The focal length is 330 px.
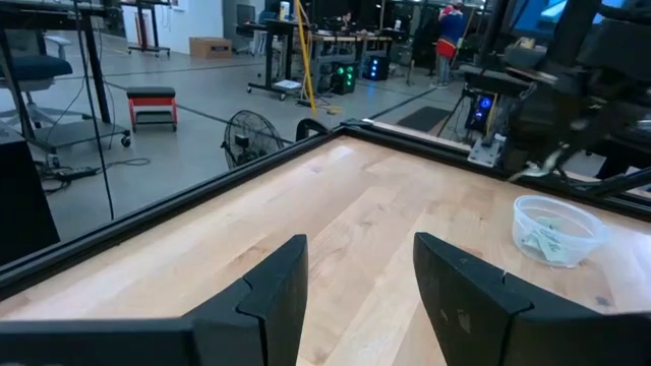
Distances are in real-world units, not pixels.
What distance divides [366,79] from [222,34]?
2.240 m

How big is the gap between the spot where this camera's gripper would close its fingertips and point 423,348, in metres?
0.231

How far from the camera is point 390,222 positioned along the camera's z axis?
46.6 cm

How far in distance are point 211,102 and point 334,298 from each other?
134.77 inches

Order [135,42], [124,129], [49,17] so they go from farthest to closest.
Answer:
[135,42] > [124,129] > [49,17]

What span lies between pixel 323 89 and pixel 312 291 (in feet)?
13.599

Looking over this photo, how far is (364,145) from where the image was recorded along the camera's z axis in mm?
742

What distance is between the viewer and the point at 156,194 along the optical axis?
1795mm

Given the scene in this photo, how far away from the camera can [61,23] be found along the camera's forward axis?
186.3 centimetres

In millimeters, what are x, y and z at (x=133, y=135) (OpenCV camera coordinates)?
(-1489, -388, 2505)

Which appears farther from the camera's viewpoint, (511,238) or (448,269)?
(511,238)

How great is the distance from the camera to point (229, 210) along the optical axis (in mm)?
449

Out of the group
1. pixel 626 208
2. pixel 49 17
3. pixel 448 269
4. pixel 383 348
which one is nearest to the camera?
pixel 448 269

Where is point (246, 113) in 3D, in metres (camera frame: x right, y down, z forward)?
(-0.461, -0.412, 1.860)

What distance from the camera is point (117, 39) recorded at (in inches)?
179.37

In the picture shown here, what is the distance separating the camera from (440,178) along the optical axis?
24.49 inches

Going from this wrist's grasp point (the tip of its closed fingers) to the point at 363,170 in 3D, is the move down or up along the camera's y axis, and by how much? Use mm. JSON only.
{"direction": "up", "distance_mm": 49}

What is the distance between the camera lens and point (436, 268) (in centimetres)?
8.6

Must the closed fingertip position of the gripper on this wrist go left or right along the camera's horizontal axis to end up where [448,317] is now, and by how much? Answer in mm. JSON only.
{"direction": "right", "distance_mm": 20}

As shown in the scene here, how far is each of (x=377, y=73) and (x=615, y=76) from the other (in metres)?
4.794

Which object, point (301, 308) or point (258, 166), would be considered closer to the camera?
point (301, 308)

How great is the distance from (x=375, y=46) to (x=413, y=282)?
4874 mm

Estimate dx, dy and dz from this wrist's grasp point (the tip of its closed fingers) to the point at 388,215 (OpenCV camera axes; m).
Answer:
(0.077, 0.023, 0.373)

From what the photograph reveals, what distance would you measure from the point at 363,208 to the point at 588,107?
28.7cm

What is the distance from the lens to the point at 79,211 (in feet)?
5.265

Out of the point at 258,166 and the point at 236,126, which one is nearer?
the point at 258,166

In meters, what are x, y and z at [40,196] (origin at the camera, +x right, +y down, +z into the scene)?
(-1.038, 0.038, 1.175)
